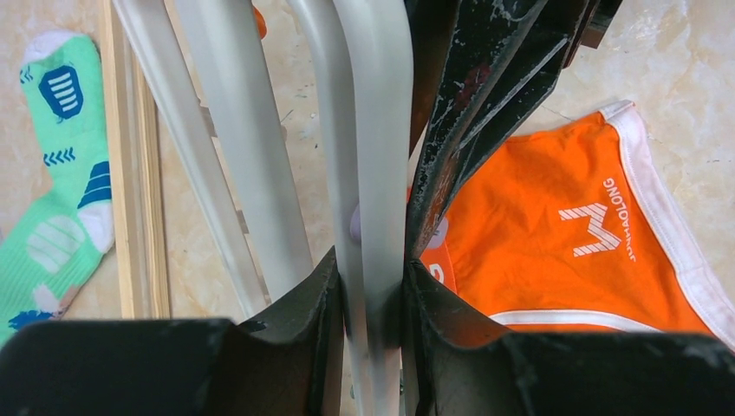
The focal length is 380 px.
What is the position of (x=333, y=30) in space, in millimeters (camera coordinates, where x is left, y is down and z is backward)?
(9, -38, -80)

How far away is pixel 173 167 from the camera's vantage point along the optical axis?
13.93 inches

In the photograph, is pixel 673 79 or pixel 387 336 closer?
pixel 387 336

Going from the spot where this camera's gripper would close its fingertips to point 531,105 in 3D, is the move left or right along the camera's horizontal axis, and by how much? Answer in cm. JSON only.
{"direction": "right", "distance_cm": 5.2}

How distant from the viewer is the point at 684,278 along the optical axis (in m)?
0.24

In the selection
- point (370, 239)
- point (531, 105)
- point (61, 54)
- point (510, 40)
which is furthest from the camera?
point (61, 54)

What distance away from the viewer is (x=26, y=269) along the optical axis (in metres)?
0.37

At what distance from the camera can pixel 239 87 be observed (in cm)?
10.3

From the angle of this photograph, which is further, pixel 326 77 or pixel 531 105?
pixel 531 105

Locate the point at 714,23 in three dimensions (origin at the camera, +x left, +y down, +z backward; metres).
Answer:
(-0.219, -0.118, -0.238)

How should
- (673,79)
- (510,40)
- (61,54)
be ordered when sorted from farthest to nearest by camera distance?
(61,54), (673,79), (510,40)

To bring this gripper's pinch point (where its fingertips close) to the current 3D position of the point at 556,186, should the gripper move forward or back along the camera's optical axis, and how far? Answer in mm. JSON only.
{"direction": "forward", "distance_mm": 107}

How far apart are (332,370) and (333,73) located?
74mm

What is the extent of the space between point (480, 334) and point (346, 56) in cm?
6.4

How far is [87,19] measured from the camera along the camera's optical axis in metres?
0.37

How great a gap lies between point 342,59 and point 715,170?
0.28 metres

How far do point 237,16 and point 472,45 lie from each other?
0.201 feet

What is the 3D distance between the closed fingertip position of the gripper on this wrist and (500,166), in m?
0.16

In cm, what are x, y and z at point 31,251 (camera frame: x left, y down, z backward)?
(33.9, 4.4, -36.6)

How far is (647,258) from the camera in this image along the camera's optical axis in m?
0.25

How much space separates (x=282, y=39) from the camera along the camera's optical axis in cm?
31.7

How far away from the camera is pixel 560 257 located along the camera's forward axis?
26.0 cm

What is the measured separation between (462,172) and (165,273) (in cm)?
33.4

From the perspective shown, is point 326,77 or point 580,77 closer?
point 326,77

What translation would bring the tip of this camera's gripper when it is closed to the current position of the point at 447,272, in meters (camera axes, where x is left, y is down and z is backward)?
(-0.056, 0.030, -0.135)

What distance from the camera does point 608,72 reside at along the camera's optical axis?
255mm

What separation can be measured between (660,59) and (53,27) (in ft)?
1.80
